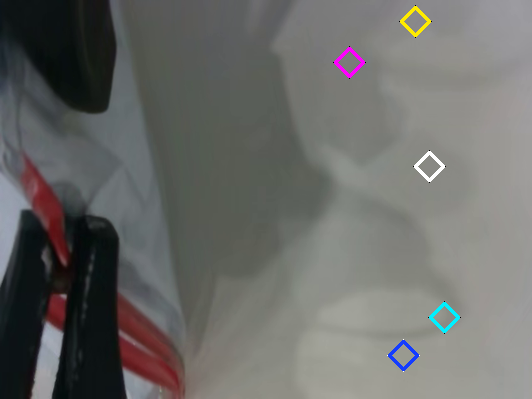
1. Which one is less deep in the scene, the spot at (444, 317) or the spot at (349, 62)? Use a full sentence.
Between the spot at (444, 317) and the spot at (349, 62), the lens is nearest to the spot at (349, 62).
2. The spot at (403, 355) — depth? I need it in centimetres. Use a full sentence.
The range from the camera to the spot at (403, 355) is 27.8 cm.
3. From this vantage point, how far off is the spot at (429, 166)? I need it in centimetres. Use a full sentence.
As far as I can tell, the spot at (429, 166) is 21.3 cm from the camera.
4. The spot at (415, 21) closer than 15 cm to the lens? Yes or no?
No.
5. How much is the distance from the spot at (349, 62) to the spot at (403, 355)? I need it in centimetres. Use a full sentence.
The spot at (349, 62) and the spot at (403, 355) sit about 16.6 cm from each other.
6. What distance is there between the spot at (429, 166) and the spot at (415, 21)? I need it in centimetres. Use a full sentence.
The spot at (429, 166) and the spot at (415, 21) are 6.0 cm apart.
